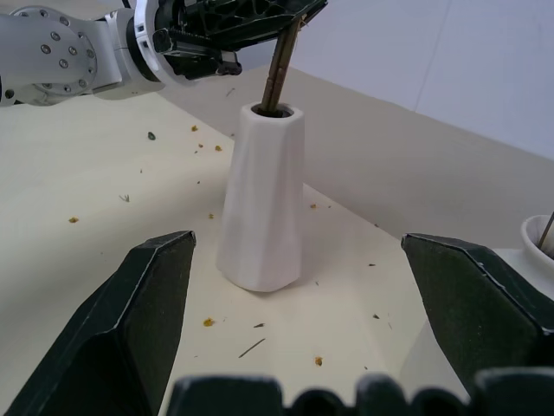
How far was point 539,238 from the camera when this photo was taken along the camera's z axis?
16.4cm

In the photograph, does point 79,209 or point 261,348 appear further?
point 79,209

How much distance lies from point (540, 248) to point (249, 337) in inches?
7.50

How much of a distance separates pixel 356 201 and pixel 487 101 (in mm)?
363

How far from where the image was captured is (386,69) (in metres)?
0.700

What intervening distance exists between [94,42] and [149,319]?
246 millimetres

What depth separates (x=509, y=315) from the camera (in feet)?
0.206

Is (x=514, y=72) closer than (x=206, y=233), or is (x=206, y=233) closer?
(x=206, y=233)

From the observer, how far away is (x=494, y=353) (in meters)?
0.066

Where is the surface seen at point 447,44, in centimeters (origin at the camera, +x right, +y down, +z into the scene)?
(31.2, -29.1, 60.8)

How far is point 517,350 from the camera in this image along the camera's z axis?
2.40 inches

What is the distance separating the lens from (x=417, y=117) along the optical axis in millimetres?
711

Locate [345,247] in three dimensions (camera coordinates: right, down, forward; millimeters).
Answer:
(75, 41, 352)

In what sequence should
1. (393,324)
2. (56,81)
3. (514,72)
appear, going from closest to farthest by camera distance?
(56,81) < (393,324) < (514,72)

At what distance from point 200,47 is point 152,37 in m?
0.032

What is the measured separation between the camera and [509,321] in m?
0.063

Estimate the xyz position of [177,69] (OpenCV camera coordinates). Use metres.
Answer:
(-0.070, -0.101, 0.251)

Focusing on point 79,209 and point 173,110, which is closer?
point 79,209

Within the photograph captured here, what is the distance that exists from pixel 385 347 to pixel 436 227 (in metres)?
0.190

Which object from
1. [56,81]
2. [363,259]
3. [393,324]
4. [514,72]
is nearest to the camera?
[56,81]

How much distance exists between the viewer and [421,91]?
2.179 feet

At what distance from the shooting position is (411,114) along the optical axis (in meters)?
0.717

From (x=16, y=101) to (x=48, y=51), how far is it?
0.039 metres
